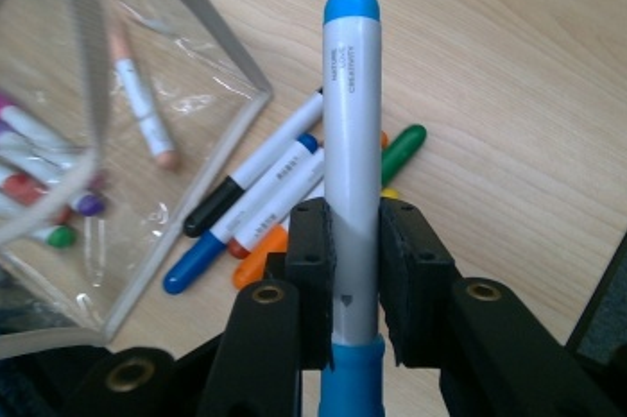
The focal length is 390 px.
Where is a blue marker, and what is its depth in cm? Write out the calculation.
Location: (352, 382)
Endpoints: (328, 202), (378, 202)
Size in the image = 378 − 328 = 50 px
True size ≈ 1.4 cm
Distance = focal length × true size / size in the image = 390 × 1.4 / 50 = 10.9 cm
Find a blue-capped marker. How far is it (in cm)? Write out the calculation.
Location: (201, 255)
Endpoints: (168, 290), (312, 136)
Size in the image = √((312 − 168)² + (290 − 136)²) = 211 px
True size ≈ 13.4 cm
Distance = focal length × true size / size in the image = 390 × 13.4 / 211 = 24.8 cm
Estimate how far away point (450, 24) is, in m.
0.276
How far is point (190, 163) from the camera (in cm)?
27.1
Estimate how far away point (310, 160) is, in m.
0.252
